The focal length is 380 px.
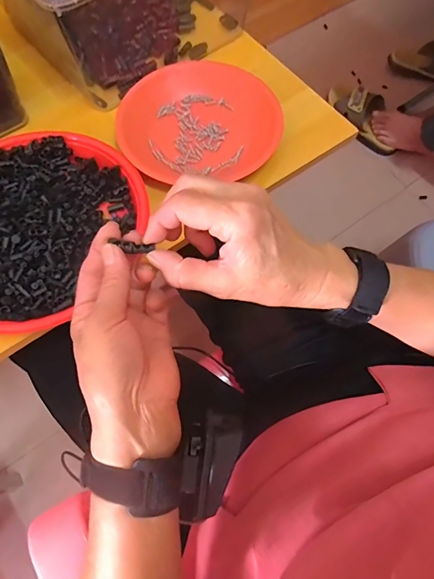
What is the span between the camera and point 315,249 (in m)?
0.271

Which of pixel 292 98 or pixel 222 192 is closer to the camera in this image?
pixel 222 192

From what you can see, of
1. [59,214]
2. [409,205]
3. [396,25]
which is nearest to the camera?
[59,214]

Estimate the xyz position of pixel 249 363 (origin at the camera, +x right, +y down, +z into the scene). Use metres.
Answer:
(0.044, 0.101, 0.509)

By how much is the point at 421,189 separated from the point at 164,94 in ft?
2.802

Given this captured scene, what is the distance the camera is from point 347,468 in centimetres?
26.6

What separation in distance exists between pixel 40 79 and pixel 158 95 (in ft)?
0.566

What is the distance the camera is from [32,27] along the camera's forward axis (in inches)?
21.06

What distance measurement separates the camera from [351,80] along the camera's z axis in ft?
4.004

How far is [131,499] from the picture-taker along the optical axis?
22.2cm

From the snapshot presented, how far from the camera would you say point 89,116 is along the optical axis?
49.5cm

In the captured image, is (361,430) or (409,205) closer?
(361,430)

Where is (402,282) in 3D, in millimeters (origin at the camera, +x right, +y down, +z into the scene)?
(141, -6, 286)

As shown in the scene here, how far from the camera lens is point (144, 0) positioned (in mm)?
542

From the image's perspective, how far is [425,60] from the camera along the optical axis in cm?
120.1

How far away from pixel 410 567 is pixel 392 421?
0.400 ft

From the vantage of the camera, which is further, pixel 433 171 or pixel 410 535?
pixel 433 171

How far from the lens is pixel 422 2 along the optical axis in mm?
1316

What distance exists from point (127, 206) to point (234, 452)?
0.290 m

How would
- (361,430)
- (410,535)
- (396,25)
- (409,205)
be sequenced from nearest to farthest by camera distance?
(410,535)
(361,430)
(409,205)
(396,25)

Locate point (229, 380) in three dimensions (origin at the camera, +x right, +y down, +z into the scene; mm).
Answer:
(17, 123, 511)

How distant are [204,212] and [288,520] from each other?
0.214m

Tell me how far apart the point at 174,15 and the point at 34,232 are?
1.266 ft
